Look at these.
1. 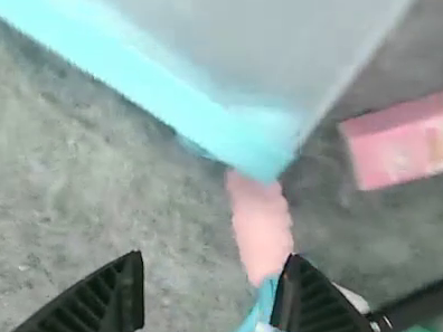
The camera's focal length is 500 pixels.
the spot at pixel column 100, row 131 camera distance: 0.147 metres
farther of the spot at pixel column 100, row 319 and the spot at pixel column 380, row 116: the spot at pixel column 380, row 116
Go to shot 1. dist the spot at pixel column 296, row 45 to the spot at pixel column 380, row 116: 0.031 metres
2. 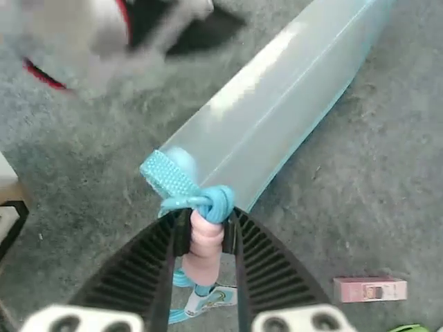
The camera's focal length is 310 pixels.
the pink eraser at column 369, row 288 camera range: 0.260 metres
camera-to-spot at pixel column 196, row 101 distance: 0.266 metres
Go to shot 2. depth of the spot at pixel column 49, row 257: 0.235 metres
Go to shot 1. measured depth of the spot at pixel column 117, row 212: 0.158 metres
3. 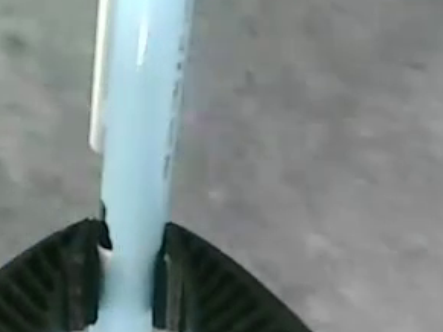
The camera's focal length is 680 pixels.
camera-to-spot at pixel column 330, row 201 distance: 0.198 metres
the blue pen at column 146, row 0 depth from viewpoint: 0.107 metres
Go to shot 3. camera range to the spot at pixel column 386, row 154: 0.194 metres
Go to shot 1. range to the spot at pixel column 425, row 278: 0.173 metres
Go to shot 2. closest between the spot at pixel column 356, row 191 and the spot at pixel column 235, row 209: the spot at pixel column 235, row 209
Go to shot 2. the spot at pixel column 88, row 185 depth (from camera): 0.244 metres
